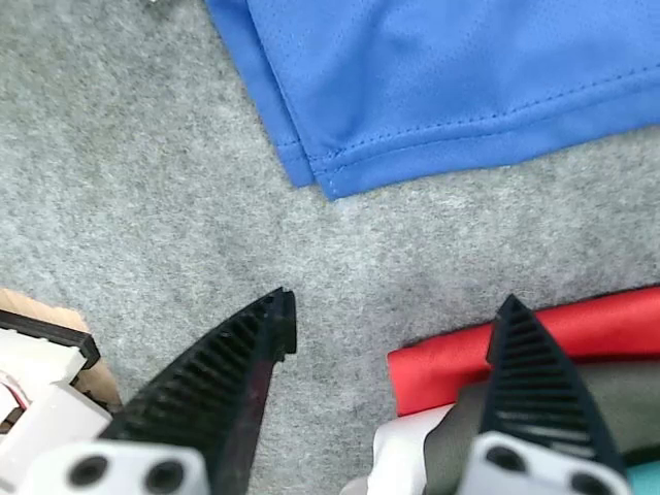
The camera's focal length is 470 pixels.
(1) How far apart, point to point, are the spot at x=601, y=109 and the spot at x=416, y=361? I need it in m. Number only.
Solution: 0.109
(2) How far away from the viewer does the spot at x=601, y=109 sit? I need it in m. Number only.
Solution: 0.145
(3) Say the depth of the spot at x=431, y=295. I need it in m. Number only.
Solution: 0.188
